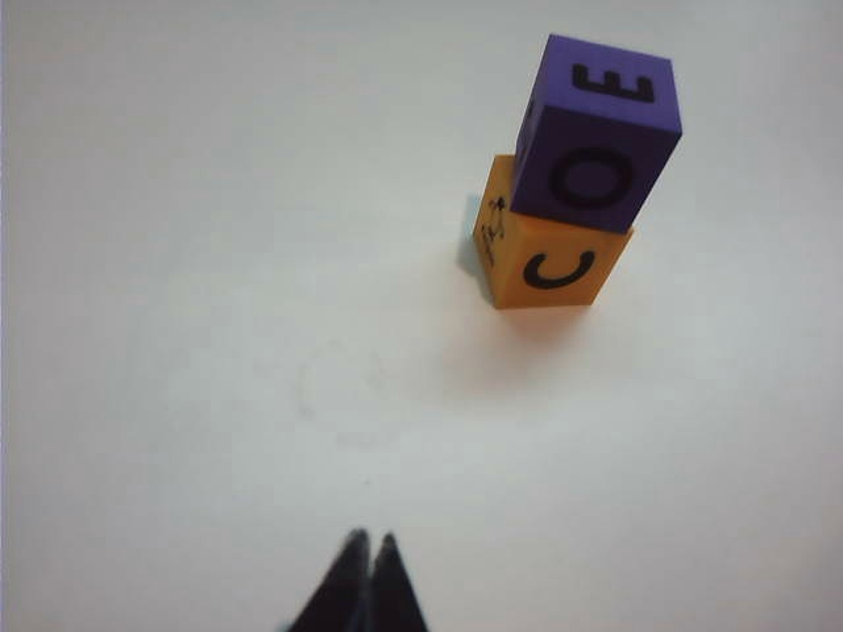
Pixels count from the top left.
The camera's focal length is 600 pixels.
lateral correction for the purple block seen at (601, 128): right
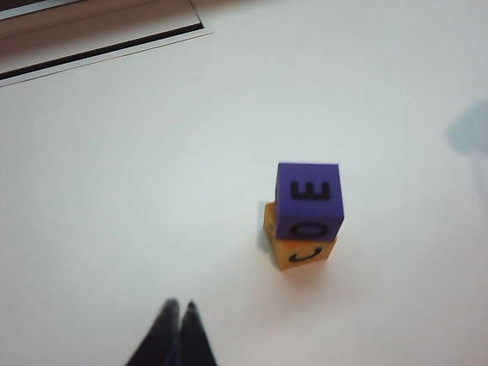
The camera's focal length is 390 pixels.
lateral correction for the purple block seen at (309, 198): right
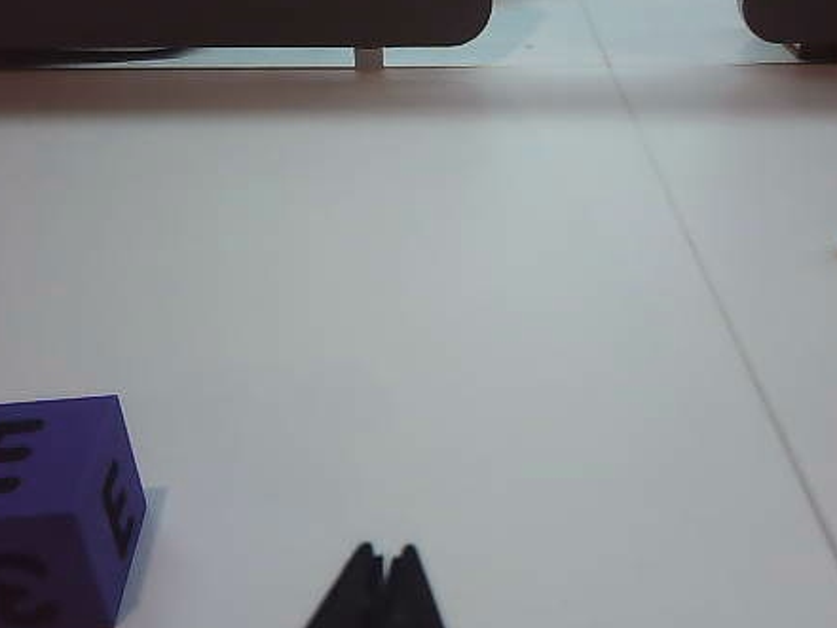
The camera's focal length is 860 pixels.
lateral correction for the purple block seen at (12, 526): left
